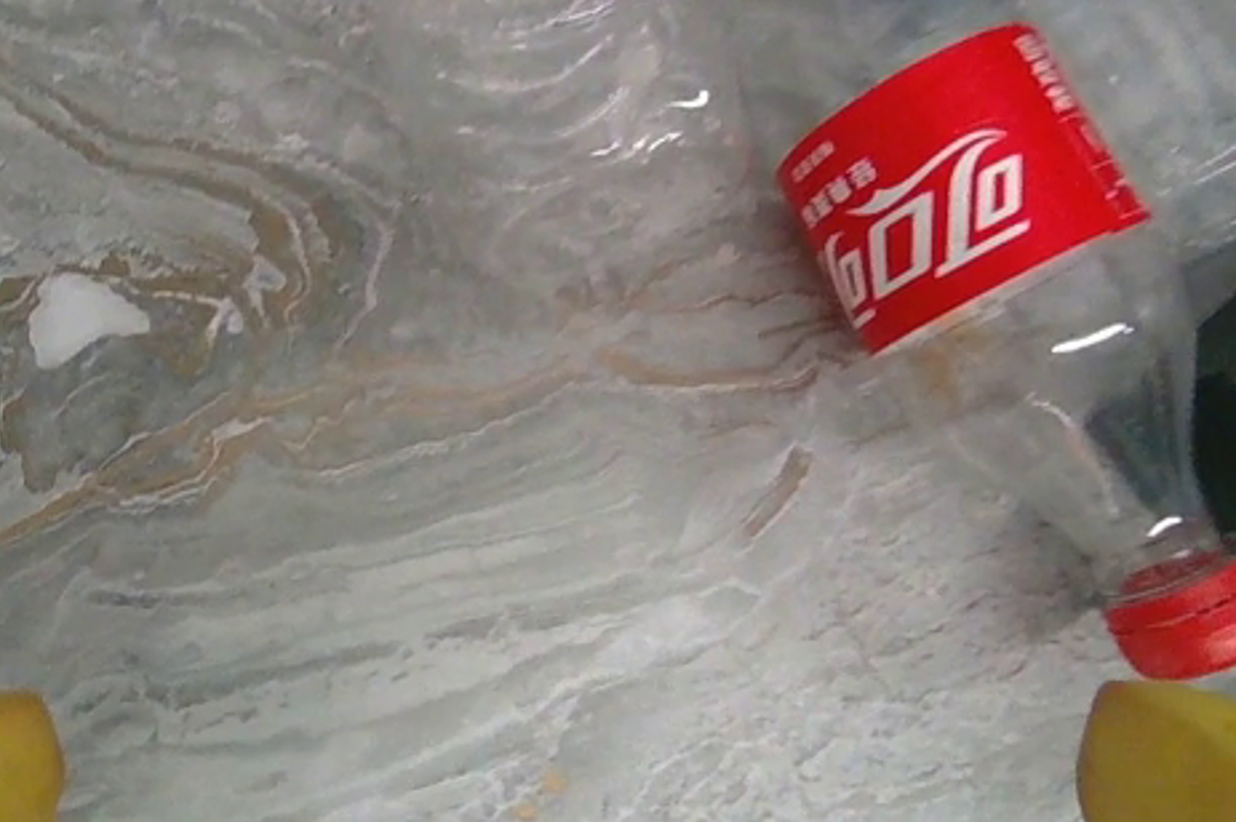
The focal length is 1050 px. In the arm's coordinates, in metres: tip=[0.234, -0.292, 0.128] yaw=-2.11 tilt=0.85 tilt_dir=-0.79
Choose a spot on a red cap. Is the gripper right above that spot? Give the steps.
Red cap: at (1197, 631)
Spot straight below the gripper: (402, 750)
Gap right in the picture ≈ 0.144 m
Gap up in the picture ≈ 0.022 m
Picture right, in the arm's axes = (cos(yaw), sin(yaw)) = (cos(-2.11), sin(-2.11)) = (-0.513, -0.858)
Picture up, in the arm's axes = (-sin(yaw), cos(yaw)) = (0.858, -0.513)
Move = gap right × picture right + gap up × picture up = 0.144 × (-0.513, -0.858) + 0.022 × (0.858, -0.513) = (-0.055, -0.135) m
Goal = tip + move = (0.234, -0.292) + (-0.055, -0.135) = (0.179, -0.427) m
Distance to move = √((-0.055)² + (-0.135)²) = 0.146 m
Lined up (within 0.02 m)? 0.146 ≥ 0.02, so no
